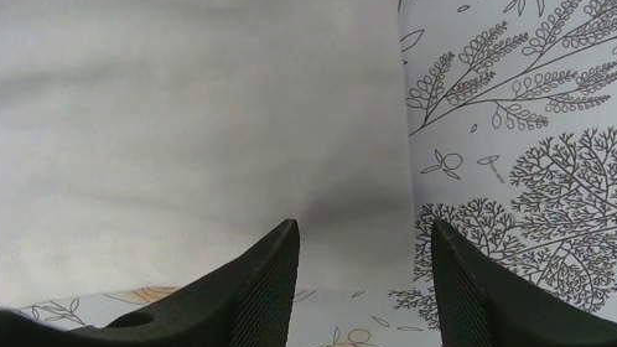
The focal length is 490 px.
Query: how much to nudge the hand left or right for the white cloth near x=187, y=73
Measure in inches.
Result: 1.9 inches left
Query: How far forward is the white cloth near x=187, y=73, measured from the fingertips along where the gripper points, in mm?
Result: about 24 millimetres
